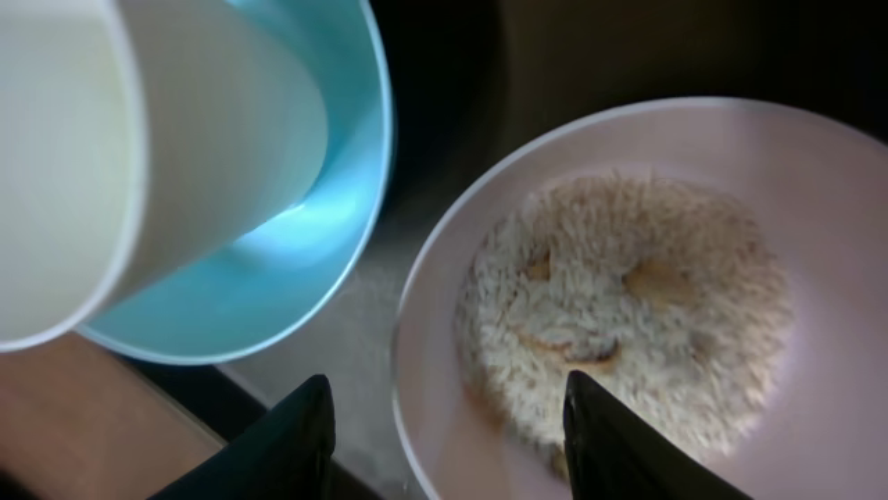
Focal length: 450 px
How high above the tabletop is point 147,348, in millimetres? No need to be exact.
50 millimetres
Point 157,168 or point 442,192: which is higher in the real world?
Point 157,168
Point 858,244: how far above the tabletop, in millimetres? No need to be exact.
17 millimetres
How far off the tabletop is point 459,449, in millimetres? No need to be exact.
25 millimetres
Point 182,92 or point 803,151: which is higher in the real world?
Point 182,92
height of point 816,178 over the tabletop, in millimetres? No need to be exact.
17 millimetres
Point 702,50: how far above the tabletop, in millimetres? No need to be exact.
0 millimetres
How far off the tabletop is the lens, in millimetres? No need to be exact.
141 millimetres
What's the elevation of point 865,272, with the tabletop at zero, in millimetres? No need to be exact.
16 millimetres
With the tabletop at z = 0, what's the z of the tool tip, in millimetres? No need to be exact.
57 millimetres
